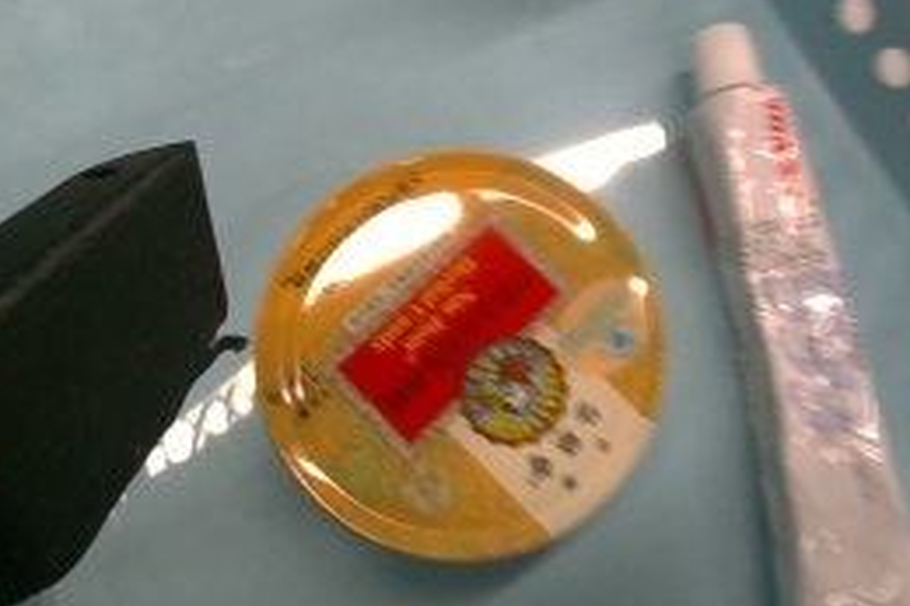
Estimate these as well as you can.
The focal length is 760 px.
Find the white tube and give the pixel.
(799, 387)

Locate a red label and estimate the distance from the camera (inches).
(463, 352), 5.1 inches

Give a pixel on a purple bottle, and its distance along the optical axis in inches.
Not in the image.

